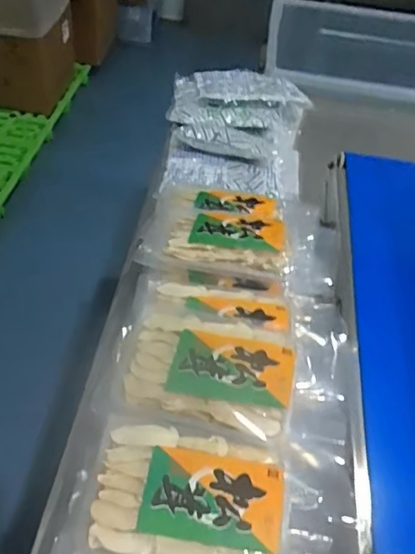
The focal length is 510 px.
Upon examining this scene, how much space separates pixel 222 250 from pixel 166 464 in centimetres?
30.2

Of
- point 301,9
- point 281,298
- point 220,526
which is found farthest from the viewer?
point 301,9

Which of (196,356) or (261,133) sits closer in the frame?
(196,356)

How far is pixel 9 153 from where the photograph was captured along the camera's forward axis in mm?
2064

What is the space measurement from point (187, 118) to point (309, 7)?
83.6 centimetres

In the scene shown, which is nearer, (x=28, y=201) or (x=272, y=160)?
(x=272, y=160)

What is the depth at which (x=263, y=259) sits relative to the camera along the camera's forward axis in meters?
0.661

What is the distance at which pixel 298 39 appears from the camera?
172.8 cm

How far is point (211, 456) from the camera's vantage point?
460 mm

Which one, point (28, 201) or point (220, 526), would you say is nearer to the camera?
point (220, 526)

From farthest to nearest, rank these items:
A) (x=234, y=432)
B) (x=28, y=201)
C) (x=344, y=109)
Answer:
1. (x=28, y=201)
2. (x=344, y=109)
3. (x=234, y=432)

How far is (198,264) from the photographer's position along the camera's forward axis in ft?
2.179

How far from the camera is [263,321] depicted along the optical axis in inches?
23.08

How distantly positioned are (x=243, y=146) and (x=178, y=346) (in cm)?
62.4

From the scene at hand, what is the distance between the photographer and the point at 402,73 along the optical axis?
1746 millimetres

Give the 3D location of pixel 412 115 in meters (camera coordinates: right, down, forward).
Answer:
(0.490, -0.383, 1.319)

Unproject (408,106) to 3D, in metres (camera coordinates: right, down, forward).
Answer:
(0.474, -0.398, 1.305)

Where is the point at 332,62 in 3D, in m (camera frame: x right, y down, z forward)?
(0.397, -0.685, 1.764)

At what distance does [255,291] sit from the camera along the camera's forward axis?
65.1 cm

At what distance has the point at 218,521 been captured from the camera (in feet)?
1.371

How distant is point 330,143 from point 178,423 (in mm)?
1062

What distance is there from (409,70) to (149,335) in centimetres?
155.1

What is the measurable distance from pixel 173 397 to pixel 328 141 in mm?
1046
